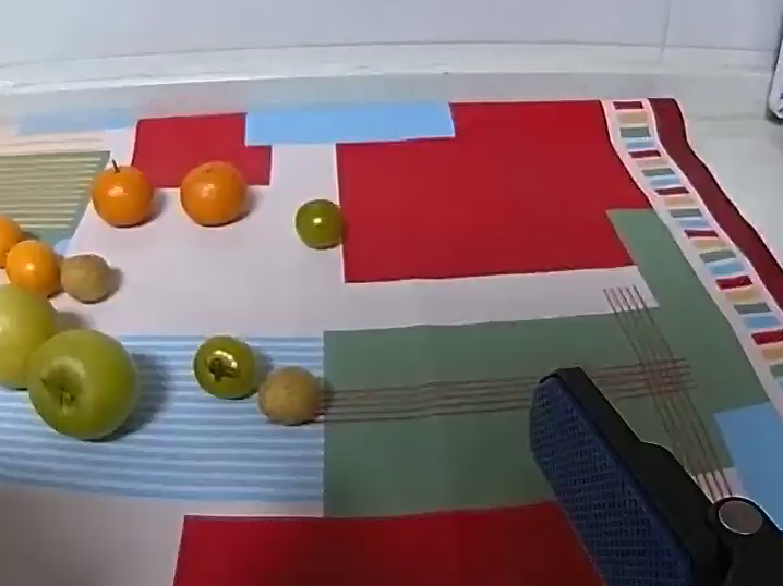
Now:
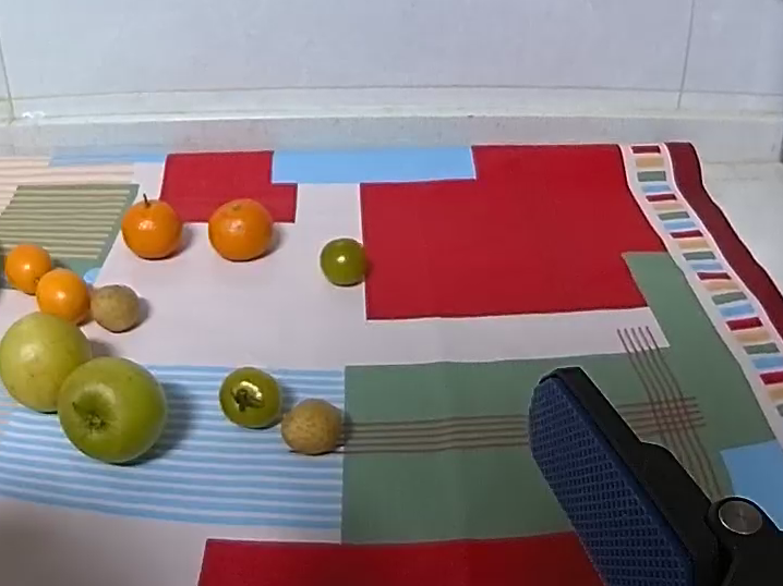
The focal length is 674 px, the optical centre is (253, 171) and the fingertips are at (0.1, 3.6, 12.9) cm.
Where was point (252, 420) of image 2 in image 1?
[228, 391]
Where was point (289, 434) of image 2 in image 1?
[266, 404]
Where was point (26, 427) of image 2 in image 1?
out of view
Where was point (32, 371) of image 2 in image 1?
[0, 347]
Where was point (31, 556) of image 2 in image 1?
[5, 538]
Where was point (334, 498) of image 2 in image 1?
[315, 469]
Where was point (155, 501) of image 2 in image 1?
[130, 477]
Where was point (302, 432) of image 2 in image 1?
[280, 402]
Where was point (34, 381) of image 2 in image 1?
[2, 357]
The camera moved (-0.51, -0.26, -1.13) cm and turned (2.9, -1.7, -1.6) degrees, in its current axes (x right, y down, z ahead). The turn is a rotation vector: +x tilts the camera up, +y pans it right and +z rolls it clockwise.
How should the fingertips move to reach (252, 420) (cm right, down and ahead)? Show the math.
Same point in image 1: (228, 391)
Lens distortion: too large to triangulate
Depth ≈ 29.9 cm
Right of the camera ≈ 0.0 cm
Down from the camera ≈ 11.6 cm
From the fingertips = (right, down, depth) - fingertips = (0.0, 11.6, 29.9) - (0.1, 3.6, 12.9) = (-0.1, 8.0, 17.0) cm
Would the fingertips close on that exact spot? no
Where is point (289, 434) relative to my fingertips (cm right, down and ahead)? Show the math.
Same point in image 1: (266, 404)
Lens distortion: too large to triangulate
Depth ≈ 28.3 cm
Right of the camera ≈ 1.6 cm
Down from the camera ≈ 11.7 cm
From the fingertips = (right, down, depth) - fingertips = (1.6, 11.7, 28.3) - (0.1, 3.6, 12.9) = (1.5, 8.1, 15.4) cm
Would the fingertips close on that exact spot? no
